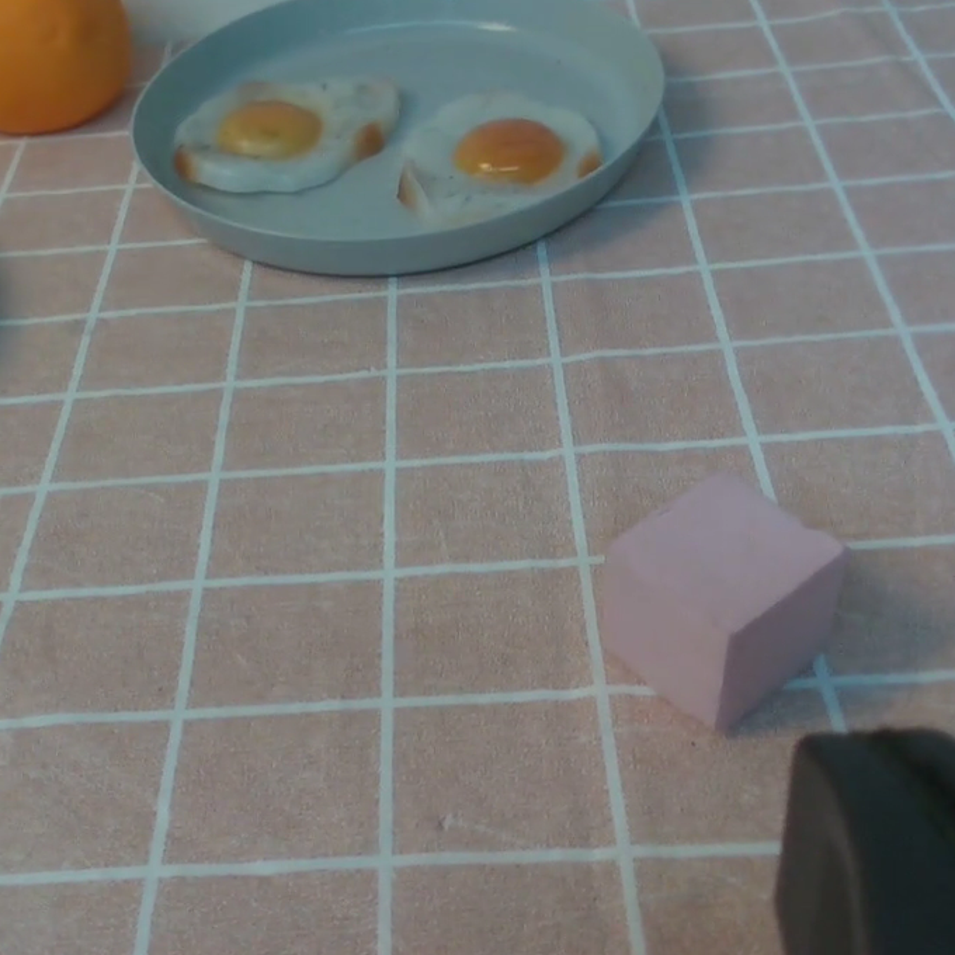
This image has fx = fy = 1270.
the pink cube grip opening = 48mm.
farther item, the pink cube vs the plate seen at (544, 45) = The plate.
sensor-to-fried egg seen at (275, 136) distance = 454mm.
